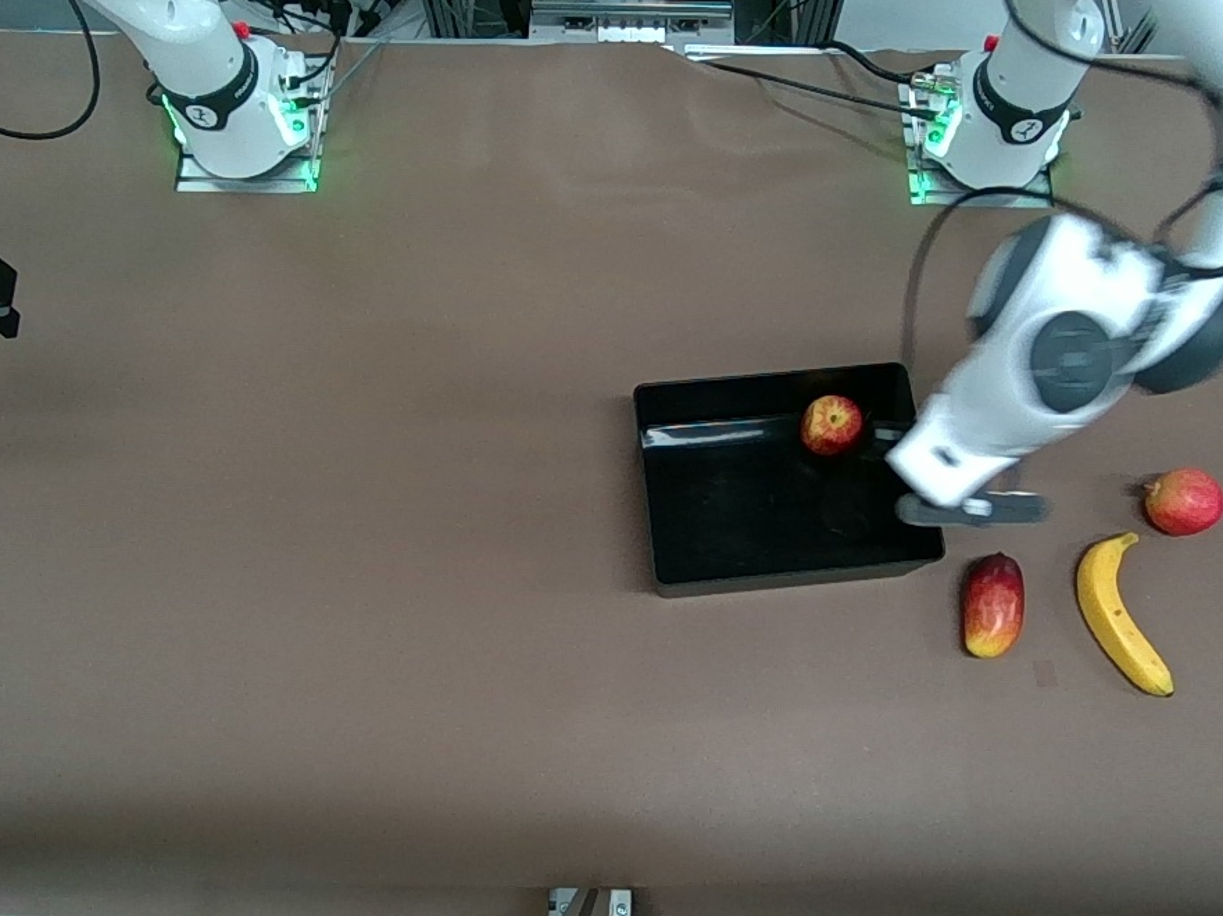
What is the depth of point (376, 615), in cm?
106.7
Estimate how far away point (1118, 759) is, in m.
1.015
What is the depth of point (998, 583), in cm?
104.7
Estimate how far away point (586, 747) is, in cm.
102.0
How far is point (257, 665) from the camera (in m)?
1.047
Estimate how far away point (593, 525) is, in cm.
110.3
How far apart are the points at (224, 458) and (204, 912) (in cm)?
52.1
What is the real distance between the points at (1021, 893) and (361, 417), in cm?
93.7
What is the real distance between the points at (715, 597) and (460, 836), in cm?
39.2
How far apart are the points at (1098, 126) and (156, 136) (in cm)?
133.7
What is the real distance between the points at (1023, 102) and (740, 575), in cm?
68.1
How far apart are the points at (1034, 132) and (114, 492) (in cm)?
124.8
